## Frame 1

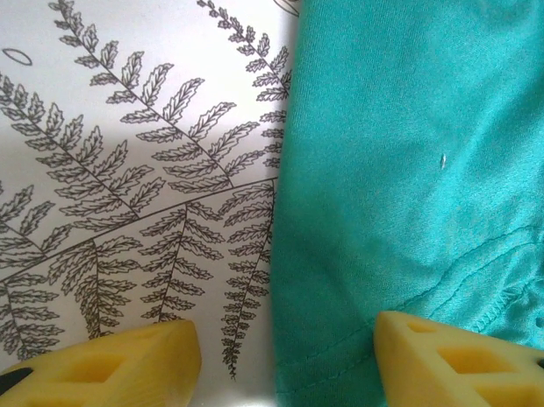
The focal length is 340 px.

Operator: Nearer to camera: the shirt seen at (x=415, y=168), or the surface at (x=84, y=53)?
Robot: surface at (x=84, y=53)
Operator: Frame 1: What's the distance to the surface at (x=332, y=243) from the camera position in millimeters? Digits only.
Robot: 101
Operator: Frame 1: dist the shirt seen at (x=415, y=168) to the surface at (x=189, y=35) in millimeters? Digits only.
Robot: 75
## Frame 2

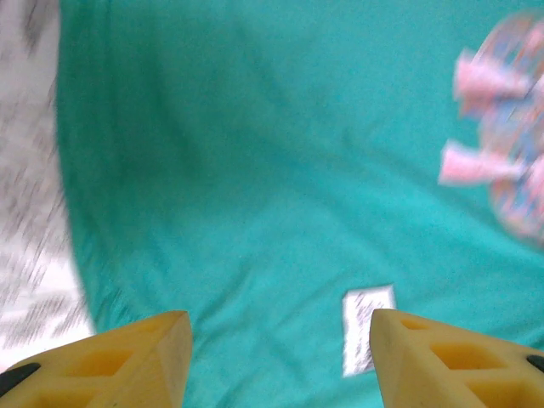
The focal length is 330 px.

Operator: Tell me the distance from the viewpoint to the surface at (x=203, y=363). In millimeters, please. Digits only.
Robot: 159
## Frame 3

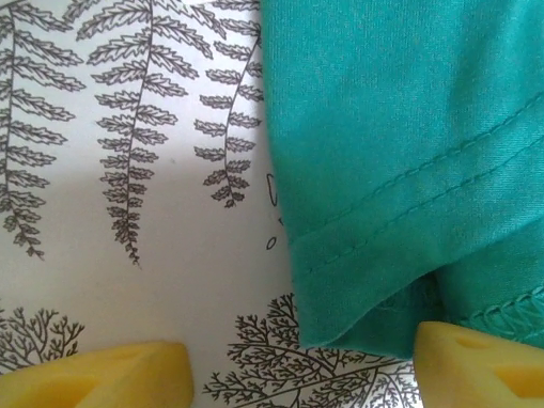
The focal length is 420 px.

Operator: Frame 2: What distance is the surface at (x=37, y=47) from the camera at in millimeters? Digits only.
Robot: 131
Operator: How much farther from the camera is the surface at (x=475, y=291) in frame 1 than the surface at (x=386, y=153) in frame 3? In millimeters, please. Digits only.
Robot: 35
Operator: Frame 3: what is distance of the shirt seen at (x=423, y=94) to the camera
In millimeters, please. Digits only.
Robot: 84
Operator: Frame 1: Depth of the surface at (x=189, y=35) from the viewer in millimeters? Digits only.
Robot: 84
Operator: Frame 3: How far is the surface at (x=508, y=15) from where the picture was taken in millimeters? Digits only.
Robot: 85
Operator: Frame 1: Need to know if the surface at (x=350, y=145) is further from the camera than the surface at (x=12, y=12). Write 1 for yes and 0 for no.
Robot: 1
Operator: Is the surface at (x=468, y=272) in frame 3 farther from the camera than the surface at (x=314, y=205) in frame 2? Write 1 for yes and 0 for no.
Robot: 0
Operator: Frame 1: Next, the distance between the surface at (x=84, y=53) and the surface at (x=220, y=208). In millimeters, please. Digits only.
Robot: 47
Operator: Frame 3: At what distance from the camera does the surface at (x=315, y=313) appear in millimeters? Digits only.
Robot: 86
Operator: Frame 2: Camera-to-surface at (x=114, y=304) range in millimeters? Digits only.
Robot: 146
